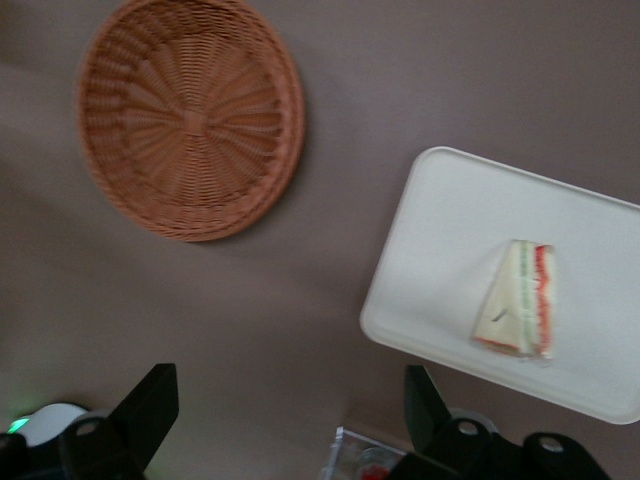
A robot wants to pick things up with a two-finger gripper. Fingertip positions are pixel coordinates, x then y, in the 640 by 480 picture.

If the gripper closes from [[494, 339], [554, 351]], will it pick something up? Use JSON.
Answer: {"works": true}

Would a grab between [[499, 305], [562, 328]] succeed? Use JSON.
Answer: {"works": true}

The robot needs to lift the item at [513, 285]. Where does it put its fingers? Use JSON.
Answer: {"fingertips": [[494, 316], [564, 333]]}

